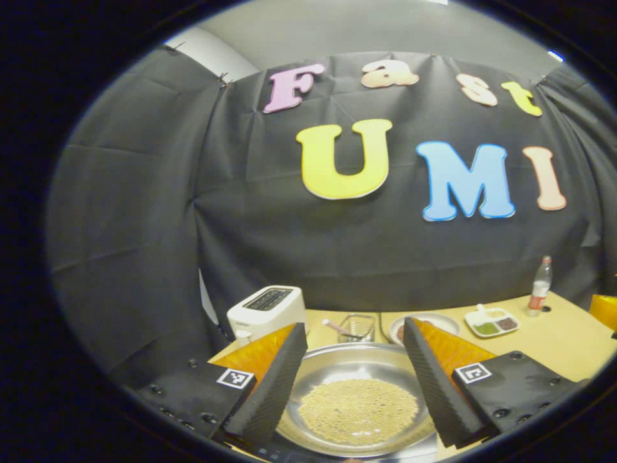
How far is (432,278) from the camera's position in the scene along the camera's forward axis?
0.451 metres

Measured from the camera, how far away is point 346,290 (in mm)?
532

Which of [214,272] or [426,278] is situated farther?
[214,272]

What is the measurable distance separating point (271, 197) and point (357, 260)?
0.317 metres

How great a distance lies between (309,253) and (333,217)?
132 mm

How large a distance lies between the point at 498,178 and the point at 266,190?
68.1 cm

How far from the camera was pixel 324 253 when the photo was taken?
21.42 inches

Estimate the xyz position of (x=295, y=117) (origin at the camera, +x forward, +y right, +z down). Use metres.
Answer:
(0.575, -0.059, -0.418)

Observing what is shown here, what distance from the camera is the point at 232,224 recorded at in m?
0.644

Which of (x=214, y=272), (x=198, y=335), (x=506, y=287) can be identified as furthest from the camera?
(x=214, y=272)

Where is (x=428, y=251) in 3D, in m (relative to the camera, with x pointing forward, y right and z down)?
(0.452, 0.299, 0.057)

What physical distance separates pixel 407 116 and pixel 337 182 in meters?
0.317

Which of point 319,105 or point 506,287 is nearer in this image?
point 506,287

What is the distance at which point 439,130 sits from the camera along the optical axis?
1.410 ft

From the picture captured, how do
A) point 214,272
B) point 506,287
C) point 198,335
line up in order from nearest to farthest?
1. point 506,287
2. point 198,335
3. point 214,272

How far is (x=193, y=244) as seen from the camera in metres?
0.662

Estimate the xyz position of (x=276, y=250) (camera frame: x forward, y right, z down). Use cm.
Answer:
(59.2, -9.4, 6.2)

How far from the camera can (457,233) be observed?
41.6 centimetres

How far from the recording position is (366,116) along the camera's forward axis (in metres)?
0.503

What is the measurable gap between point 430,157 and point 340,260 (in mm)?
398

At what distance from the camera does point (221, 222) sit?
662mm

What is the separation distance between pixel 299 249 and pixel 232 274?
0.906 feet
